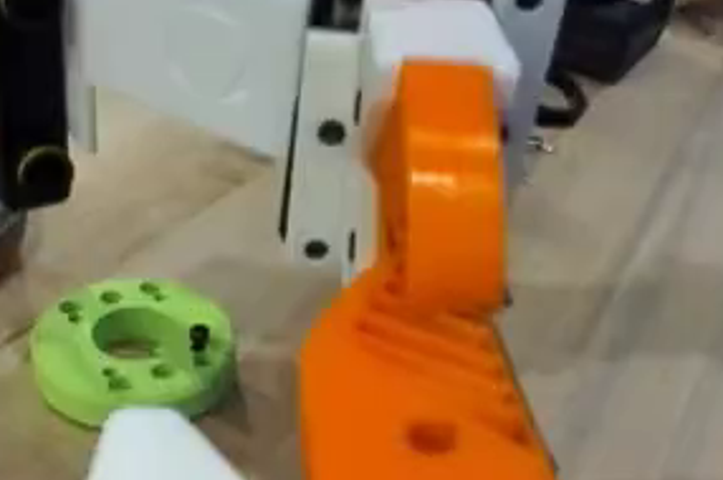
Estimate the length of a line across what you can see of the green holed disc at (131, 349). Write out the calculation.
Actual size ≈ 8.4 cm
Edge pixels: (34, 360), (233, 339)
Size in pixels = √((233 - 34)² + (360 - 339)²) = 200 px
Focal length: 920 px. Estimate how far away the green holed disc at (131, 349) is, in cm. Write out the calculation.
Depth = focal length · actual size / size in pixels = 920 · 8.4 / 200 = 38.6 cm
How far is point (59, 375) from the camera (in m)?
0.380
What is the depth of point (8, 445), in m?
0.372
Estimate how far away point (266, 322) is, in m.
0.457
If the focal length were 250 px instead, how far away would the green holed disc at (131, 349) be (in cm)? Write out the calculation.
Depth = focal length · actual size / size in pixels = 250 · 8.4 / 200 = 10.5 cm
